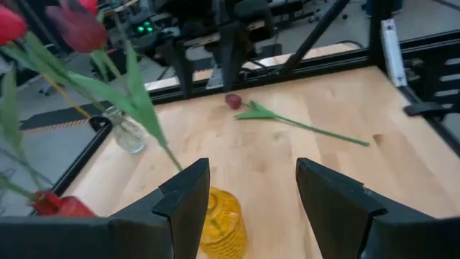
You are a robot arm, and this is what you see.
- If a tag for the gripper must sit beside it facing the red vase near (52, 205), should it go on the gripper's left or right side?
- Left
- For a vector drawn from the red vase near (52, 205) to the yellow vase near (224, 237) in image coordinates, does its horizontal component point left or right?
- Right
